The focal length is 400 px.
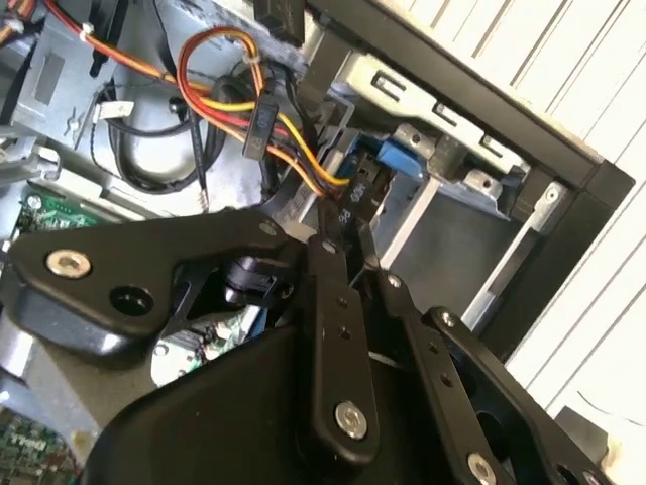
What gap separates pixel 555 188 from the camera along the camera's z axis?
0.159m

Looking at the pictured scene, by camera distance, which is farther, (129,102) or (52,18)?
(129,102)

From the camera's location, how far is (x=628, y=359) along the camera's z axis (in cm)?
52.1

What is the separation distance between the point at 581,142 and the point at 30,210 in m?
0.327

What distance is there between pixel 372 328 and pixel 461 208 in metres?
0.151

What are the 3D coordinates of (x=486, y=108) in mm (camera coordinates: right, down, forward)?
(58, -47, 141)

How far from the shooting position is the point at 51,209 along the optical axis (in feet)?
0.912

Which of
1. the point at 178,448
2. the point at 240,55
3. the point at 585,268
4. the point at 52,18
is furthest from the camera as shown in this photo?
the point at 585,268

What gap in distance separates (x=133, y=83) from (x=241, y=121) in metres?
0.171

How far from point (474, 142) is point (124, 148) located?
24.4 cm

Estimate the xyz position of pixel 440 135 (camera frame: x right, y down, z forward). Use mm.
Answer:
(45, -40, 152)

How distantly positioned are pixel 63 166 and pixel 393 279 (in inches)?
10.38

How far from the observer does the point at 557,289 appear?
0.542 ft

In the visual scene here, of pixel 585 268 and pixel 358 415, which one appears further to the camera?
pixel 585 268

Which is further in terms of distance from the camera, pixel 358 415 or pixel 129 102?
pixel 129 102

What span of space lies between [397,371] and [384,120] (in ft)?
0.344

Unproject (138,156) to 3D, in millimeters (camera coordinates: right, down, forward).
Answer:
(-133, -62, 288)

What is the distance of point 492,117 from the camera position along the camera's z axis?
0.466 ft

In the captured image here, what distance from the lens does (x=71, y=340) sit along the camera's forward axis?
64mm

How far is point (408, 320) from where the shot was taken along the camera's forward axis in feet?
0.330

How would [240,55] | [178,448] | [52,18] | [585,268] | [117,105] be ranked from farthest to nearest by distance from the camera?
[585,268] → [240,55] → [117,105] → [52,18] → [178,448]

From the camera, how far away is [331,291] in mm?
95

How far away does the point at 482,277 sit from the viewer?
0.173 m
